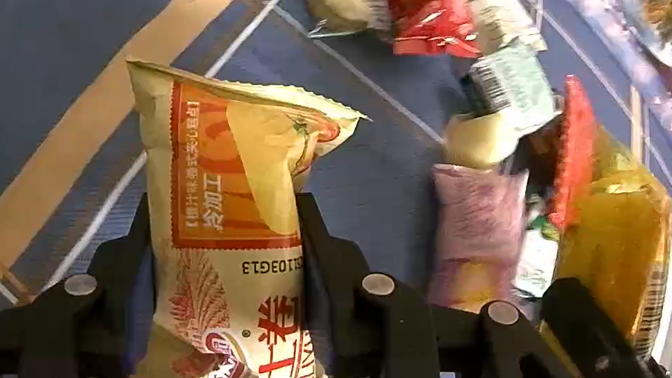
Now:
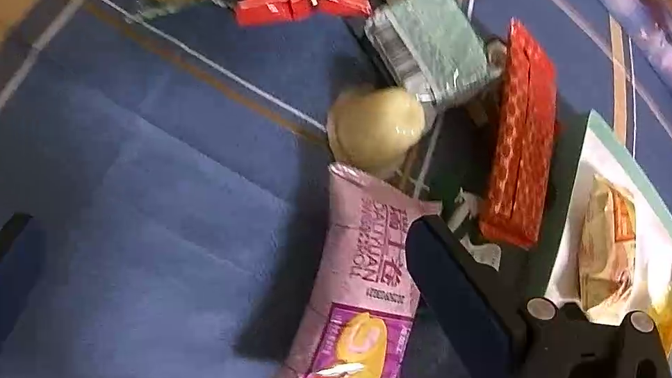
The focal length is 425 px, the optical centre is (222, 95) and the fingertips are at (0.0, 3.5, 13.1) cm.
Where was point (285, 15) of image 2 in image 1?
[424, 51]
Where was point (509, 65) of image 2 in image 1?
[566, 109]
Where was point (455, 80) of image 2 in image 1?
[532, 115]
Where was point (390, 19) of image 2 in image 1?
[491, 64]
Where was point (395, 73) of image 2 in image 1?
[490, 104]
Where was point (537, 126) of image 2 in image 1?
[582, 157]
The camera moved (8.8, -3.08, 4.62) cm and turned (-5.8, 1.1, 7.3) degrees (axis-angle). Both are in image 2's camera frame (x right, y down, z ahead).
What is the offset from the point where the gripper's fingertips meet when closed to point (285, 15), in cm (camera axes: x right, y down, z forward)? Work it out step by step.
Same point in image 1: (424, 51)
Lens distortion: too large to triangulate
Depth by eye ≈ 20.2 cm
Right of the camera = (x − centre x) × depth ÷ focal length = (285 − 222) × 20.2 ÷ 425 = 3.0 cm
Down from the camera = (y − centre y) × depth ÷ focal length = (15 − 95) × 20.2 ÷ 425 = -3.8 cm
Offset = (right, down, depth) − fingertips = (3.0, -3.8, 20.2) − (0.0, 3.5, 13.1) = (3.0, -7.3, 7.1) cm
Would the fingertips close on that exact spot? no
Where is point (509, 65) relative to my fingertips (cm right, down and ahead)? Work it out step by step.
Same point in image 1: (566, 109)
Lens distortion: too large to triangulate
Depth by eye ≈ 18.9 cm
Right of the camera ≈ 15.3 cm
Down from the camera ≈ -1.6 cm
Offset = (right, down, depth) − fingertips = (15.3, -1.6, 18.9) − (0.0, 3.5, 13.1) = (15.3, -5.1, 5.8) cm
Would the fingertips close on that exact spot? no
